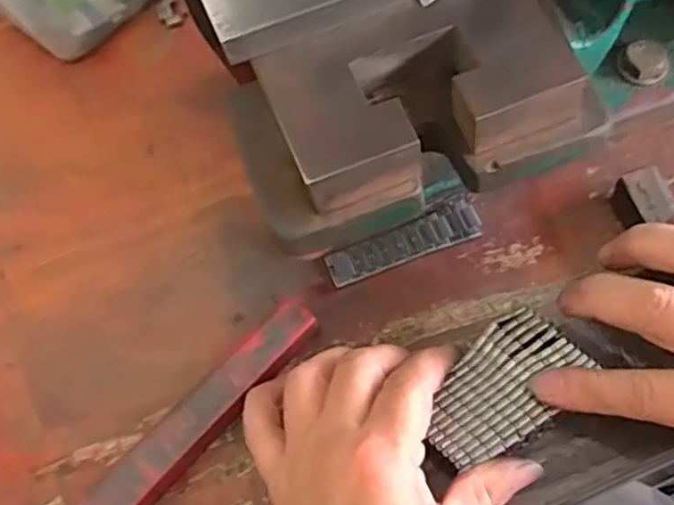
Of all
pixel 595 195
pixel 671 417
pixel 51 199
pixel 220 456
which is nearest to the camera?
pixel 671 417

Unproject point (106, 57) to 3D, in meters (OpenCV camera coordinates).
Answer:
(-0.123, -0.104, 0.412)

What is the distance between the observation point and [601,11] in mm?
277

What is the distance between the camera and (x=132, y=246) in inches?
13.85

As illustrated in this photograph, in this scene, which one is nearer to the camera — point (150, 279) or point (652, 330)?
point (652, 330)

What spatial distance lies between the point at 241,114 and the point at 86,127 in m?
0.159

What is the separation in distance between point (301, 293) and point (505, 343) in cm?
10.0

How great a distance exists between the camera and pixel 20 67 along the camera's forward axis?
0.416 metres

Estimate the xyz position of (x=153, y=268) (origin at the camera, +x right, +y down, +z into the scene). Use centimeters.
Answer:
(-8.6, 0.9, 34.3)

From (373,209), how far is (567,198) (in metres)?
0.127

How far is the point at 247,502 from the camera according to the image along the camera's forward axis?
0.931 feet

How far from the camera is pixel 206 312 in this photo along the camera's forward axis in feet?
1.079

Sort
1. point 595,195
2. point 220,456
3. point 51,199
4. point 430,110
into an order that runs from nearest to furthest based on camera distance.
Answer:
point 430,110
point 220,456
point 595,195
point 51,199

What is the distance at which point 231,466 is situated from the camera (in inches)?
11.47

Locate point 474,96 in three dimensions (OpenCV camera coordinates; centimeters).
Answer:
(4.8, -5.3, 23.7)

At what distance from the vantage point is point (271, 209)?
25.0cm

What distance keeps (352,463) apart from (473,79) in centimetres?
13.8

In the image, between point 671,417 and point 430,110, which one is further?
point 430,110

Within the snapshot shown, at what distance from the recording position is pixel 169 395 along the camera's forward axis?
1.031ft

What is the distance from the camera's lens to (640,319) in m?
0.234

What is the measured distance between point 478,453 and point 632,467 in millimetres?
67

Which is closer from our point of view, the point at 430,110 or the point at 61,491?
the point at 430,110

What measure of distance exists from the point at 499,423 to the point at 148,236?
0.640 ft
